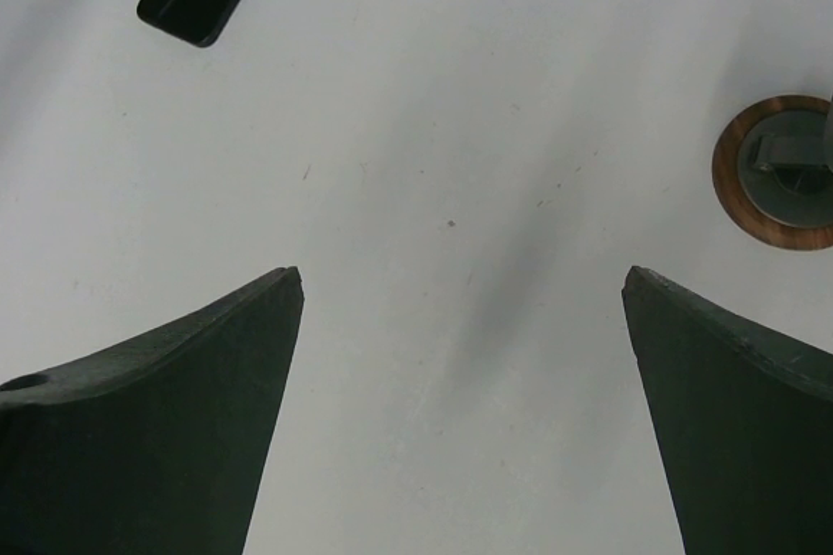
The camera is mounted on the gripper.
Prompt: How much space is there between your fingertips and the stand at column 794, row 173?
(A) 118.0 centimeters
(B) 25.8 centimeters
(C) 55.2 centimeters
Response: (B) 25.8 centimeters

